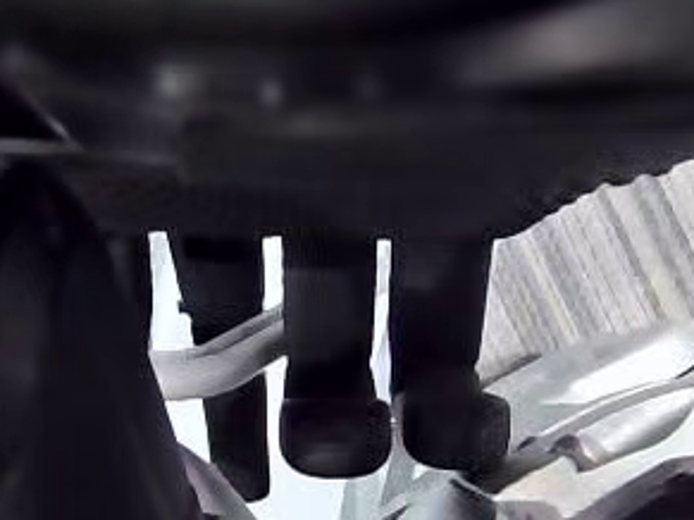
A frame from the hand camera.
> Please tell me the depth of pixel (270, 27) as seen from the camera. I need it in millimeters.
Approximately 53 millimeters.
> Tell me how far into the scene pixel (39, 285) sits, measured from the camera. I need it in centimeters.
Approximately 6.1 centimeters.
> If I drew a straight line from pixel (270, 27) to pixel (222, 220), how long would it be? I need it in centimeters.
Approximately 2.4 centimeters.
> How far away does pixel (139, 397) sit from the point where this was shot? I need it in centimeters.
Approximately 7.4 centimeters.
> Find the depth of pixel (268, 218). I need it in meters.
Approximately 0.073 meters.
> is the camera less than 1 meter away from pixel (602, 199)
Yes.
